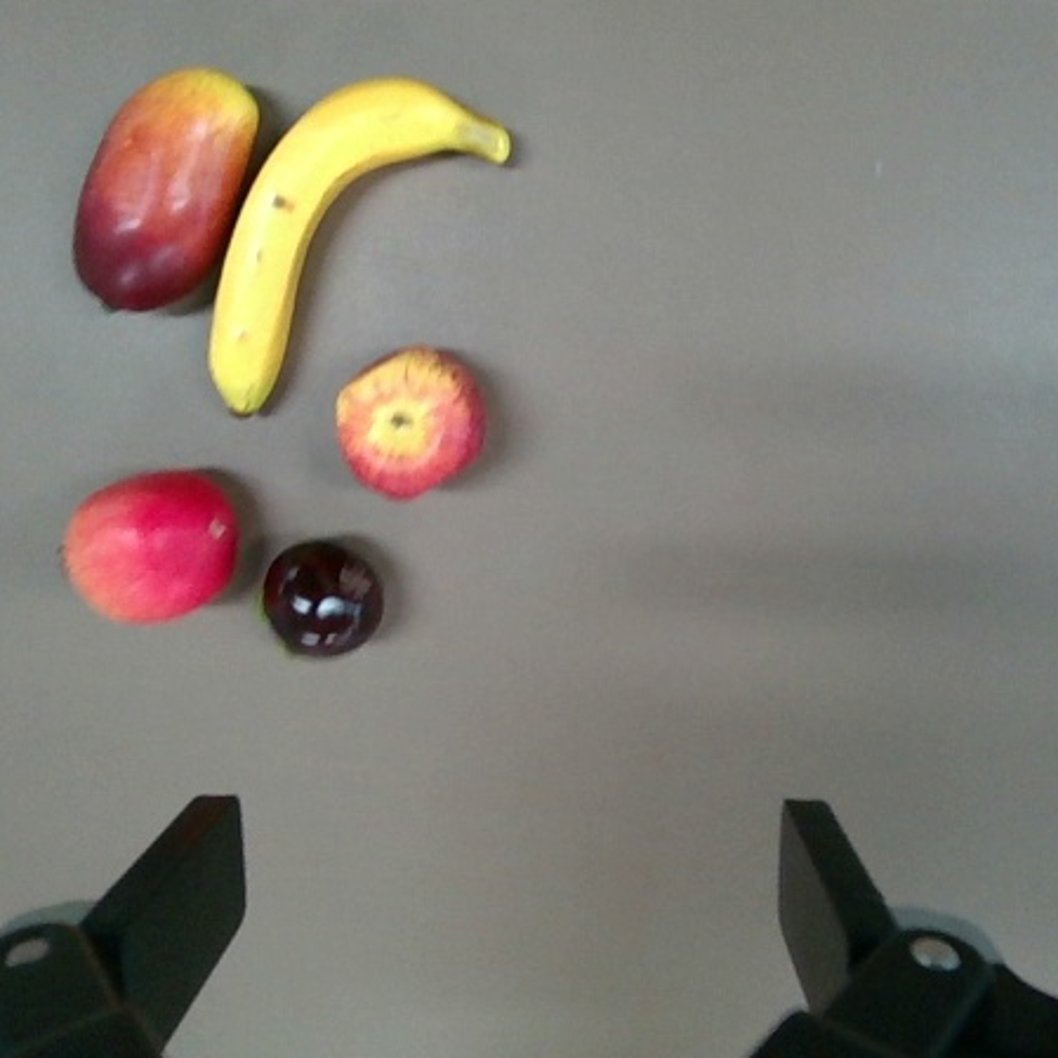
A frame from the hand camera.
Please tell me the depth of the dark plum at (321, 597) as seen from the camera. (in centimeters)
44.6 cm
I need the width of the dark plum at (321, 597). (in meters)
0.058 m
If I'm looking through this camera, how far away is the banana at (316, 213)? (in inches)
17.1 in
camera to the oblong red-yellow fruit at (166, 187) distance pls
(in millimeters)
412 mm
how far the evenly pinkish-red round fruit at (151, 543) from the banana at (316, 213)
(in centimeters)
17.5 cm
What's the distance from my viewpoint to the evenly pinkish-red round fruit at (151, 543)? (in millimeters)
429 mm
